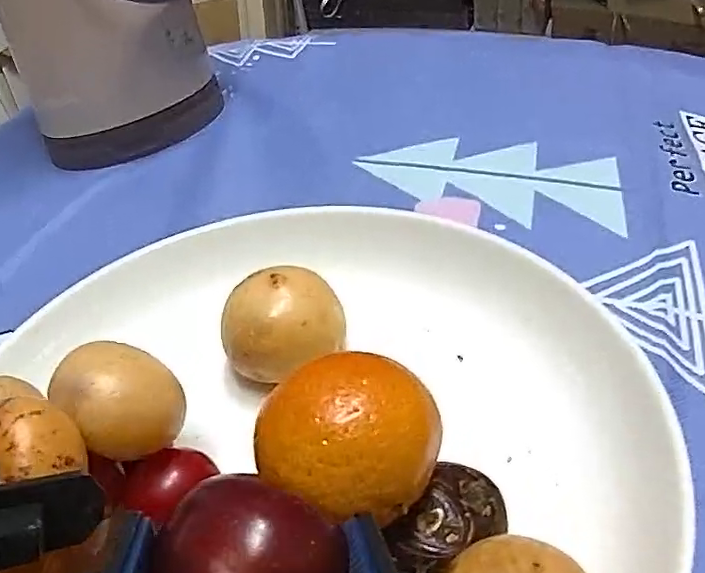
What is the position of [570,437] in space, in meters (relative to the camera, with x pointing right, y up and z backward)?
(0.075, -0.048, -0.194)

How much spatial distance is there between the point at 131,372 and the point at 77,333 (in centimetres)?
9.6

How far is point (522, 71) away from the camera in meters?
0.481

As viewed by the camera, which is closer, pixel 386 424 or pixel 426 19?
pixel 386 424

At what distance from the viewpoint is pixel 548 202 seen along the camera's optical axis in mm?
327

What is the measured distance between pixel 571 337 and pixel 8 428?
0.595 feet

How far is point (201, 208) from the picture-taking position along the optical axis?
361 millimetres

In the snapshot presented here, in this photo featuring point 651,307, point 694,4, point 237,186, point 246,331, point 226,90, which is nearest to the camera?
point 246,331

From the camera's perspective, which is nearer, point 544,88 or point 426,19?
point 544,88

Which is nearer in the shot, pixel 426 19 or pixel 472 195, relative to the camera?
pixel 472 195

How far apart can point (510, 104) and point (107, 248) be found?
29.9 centimetres

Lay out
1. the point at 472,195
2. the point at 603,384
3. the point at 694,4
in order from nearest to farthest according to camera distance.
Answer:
the point at 603,384, the point at 472,195, the point at 694,4

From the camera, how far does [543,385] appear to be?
0.694 ft

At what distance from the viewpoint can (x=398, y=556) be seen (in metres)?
0.150

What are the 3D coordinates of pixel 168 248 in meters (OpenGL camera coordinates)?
(-0.081, 0.018, -0.266)

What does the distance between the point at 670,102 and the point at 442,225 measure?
0.306 m

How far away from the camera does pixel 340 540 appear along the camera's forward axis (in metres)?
0.108

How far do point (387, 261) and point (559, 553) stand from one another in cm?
15.5

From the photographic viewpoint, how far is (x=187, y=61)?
0.450 metres

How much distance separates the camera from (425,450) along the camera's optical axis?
13.8cm

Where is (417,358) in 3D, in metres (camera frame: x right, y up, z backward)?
(0.025, -0.027, -0.234)

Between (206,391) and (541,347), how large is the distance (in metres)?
0.129

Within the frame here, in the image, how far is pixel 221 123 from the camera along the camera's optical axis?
46.2 centimetres
